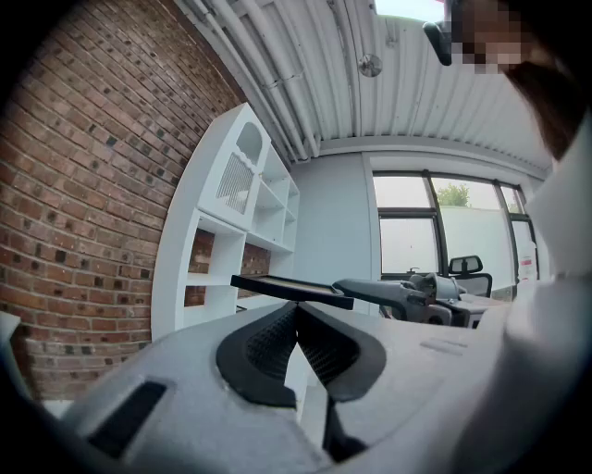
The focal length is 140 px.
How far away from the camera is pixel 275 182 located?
4.035 feet

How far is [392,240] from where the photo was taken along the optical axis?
1642 millimetres

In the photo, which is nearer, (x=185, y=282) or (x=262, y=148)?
(x=185, y=282)

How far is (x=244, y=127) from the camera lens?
64.3cm

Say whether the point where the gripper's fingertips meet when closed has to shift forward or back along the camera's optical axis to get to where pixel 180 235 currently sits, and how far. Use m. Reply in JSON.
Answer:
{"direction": "forward", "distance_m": 0.298}

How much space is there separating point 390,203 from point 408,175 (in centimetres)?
61.8

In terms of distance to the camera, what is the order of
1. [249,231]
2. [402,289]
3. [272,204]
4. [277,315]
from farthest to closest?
1. [272,204]
2. [249,231]
3. [402,289]
4. [277,315]

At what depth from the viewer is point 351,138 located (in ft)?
5.569

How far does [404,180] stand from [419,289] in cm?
243.0

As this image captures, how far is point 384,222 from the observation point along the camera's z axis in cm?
173.1

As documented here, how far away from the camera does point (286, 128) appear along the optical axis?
53.36 inches

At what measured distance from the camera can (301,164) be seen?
6.464 feet

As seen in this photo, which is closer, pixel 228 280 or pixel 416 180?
pixel 228 280

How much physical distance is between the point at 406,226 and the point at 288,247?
164.0cm

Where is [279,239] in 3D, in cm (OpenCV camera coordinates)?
(-13.1, 3.3, 107.2)

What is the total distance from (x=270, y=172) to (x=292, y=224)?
0.539m

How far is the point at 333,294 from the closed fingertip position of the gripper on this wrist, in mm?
56

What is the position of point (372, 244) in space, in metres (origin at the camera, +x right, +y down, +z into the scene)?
(0.822, 0.107, 1.413)

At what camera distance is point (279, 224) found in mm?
1106

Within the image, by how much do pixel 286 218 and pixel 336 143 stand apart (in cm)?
138.4

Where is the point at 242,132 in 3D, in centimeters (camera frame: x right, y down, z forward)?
(-29.2, -55.4, 63.1)

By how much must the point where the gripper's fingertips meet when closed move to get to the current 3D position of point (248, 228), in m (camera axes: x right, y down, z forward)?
(-0.250, -0.088, 0.566)

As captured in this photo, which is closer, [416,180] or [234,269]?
[234,269]

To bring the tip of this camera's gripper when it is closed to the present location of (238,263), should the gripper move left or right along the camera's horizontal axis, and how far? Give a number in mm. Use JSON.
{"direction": "left", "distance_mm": 294}

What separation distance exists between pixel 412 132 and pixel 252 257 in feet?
8.494

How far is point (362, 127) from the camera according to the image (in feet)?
5.014

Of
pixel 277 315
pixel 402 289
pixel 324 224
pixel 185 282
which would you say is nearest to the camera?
pixel 277 315
